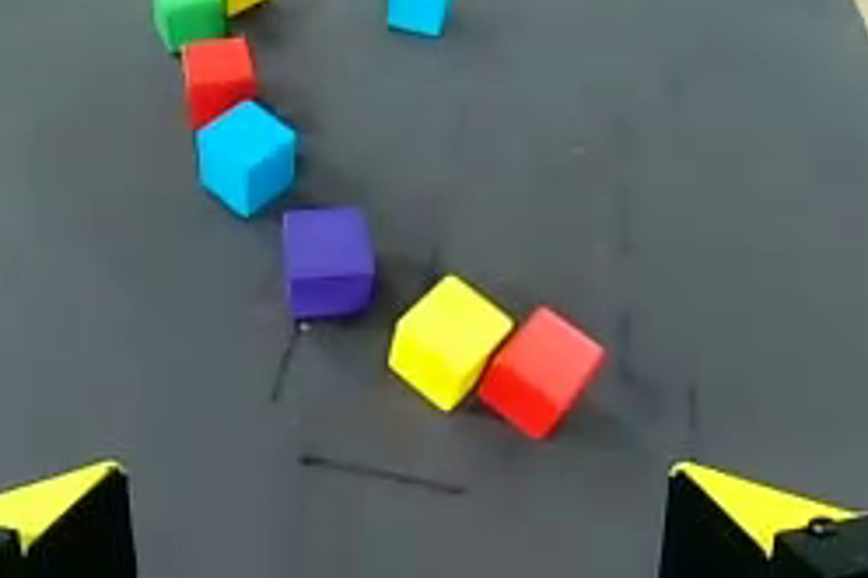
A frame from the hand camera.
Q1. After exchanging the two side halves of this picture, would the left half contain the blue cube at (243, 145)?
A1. No

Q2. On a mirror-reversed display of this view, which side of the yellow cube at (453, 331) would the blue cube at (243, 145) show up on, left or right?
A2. Right

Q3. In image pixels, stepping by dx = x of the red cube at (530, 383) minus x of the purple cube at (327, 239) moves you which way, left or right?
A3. Right

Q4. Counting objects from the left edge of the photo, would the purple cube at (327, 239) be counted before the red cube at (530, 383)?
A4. Yes

